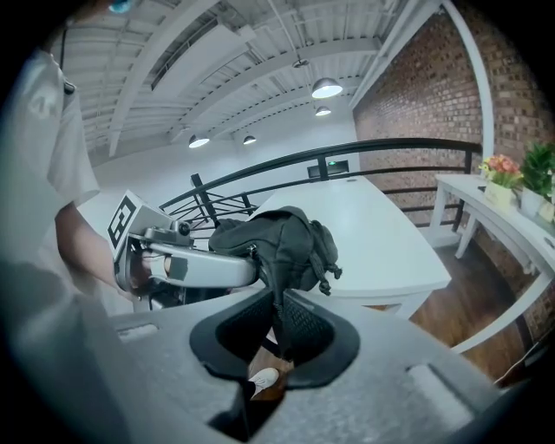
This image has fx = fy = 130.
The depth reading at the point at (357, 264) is 0.23 m.
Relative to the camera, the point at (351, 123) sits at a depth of 4.25 m.
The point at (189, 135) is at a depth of 3.51 m.
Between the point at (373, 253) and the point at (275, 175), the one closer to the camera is the point at (373, 253).
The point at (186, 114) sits 2.37 m from the camera.
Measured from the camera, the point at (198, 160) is 3.99 m away.
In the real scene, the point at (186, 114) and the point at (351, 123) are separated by 5.89 m, point to point.
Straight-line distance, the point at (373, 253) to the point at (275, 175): 6.41 m.
